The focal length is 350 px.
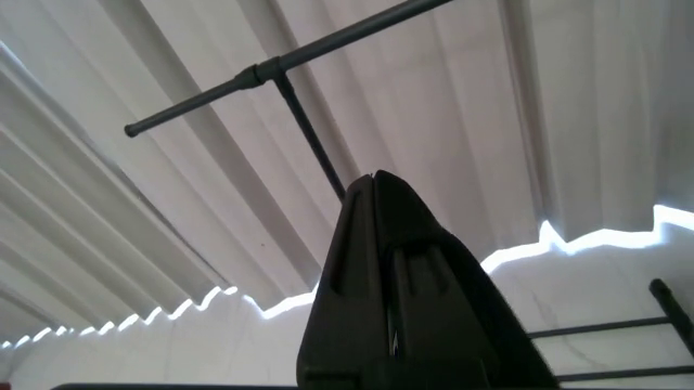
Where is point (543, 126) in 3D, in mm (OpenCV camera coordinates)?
(594, -215, 1040)

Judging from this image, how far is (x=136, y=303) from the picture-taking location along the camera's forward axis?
1941 mm

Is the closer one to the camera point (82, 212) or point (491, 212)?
point (491, 212)

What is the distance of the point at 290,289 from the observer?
1.64 m

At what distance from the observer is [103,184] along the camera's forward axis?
1443mm

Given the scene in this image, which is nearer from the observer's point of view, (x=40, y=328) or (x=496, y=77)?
(x=496, y=77)

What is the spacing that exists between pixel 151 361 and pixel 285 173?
1.32 metres

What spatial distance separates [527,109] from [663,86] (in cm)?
32.1

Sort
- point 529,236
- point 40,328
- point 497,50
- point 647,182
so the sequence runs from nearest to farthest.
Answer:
point 497,50 < point 647,182 < point 529,236 < point 40,328

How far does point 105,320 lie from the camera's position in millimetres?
2052

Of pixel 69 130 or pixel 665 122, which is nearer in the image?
pixel 665 122

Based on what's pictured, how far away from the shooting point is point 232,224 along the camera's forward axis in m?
1.39

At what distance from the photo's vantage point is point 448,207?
4.099 feet

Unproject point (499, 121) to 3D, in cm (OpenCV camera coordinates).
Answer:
(45.8, -22.6, 103.5)

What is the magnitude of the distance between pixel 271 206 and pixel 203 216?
10.87 inches

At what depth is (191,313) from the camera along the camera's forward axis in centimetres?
188.8

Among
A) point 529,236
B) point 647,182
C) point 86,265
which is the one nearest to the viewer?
point 647,182

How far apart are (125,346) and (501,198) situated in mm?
2068

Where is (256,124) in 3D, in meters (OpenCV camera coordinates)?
(-0.280, -0.238, 1.125)

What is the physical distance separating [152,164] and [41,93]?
418 mm

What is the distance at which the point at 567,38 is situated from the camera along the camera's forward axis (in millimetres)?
873

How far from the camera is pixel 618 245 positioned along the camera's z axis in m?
1.24

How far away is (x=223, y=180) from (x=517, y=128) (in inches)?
38.94
